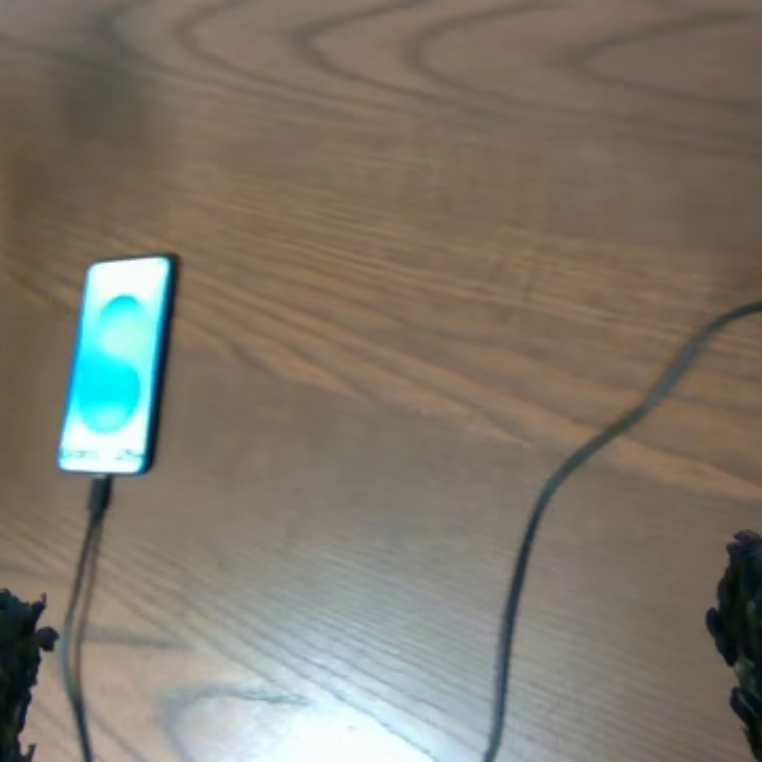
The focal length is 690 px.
What depth would a depth sensor at the camera report for the phone? A rough figure will do. Tell me briefly. It's roughly 48 centimetres from the lens.
What would the phone measure tip to tip? A rough figure will do. Tell me briefly. around 16 centimetres
